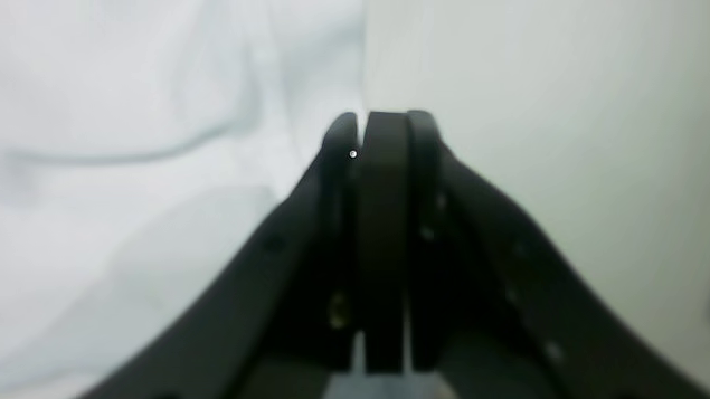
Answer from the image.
* **camera-to-bare table at (668, 66) distance:** 177 mm.
* **d(the bare table at (668, 66), point (6, 78)):** 181 mm.
* **point (415, 87) depth:** 169 mm.
* **point (643, 64) → point (415, 87) length:** 72 mm.
* **point (6, 78) camera depth:** 158 mm.
